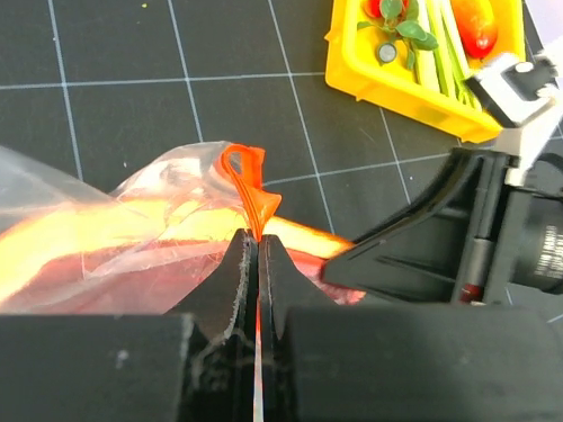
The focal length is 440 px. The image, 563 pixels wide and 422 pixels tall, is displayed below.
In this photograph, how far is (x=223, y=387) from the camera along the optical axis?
5.3cm

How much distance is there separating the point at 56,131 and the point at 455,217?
294mm

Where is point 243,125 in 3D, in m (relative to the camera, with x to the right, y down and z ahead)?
(-0.035, -0.080, 0.409)

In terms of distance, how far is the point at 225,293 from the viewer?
0.09m

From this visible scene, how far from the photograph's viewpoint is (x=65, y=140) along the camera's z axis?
0.34 metres

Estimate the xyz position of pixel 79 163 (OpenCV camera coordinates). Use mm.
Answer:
(-158, -37, 338)

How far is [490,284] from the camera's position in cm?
24.7

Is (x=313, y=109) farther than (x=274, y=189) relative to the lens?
Yes

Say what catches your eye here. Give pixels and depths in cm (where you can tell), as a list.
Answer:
- yellow tray (348, 30): 40.8 cm
- zipper (246, 171)
- bag (43, 200)

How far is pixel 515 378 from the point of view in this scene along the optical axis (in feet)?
0.10

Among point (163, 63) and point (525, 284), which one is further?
point (163, 63)

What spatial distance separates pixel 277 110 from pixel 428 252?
0.23m

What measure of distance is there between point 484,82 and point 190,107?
0.792 ft

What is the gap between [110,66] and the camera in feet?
1.20

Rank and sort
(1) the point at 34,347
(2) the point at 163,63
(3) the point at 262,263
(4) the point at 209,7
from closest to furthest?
(1) the point at 34,347 → (3) the point at 262,263 → (2) the point at 163,63 → (4) the point at 209,7

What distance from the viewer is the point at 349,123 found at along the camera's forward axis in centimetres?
46.4

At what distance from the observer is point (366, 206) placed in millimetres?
450

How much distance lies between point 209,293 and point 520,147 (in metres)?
0.21
